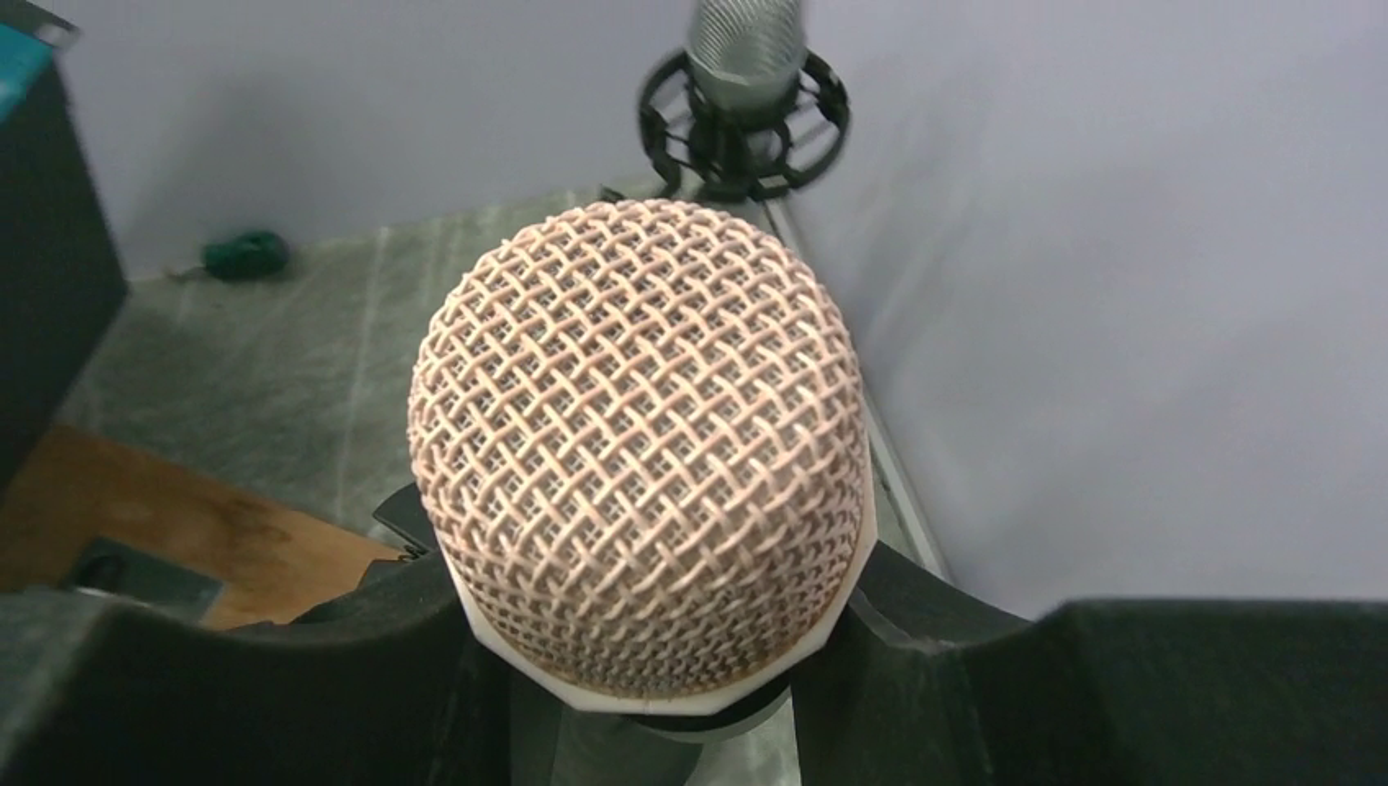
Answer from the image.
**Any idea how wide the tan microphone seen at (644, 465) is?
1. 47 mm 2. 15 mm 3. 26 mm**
1. 47 mm

